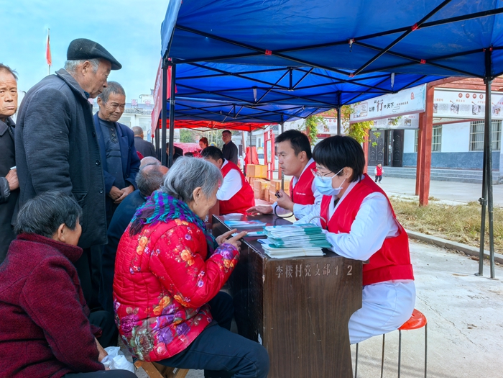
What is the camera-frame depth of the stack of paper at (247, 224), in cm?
238.7
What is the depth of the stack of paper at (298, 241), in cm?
164.7
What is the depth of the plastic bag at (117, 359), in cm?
149.3
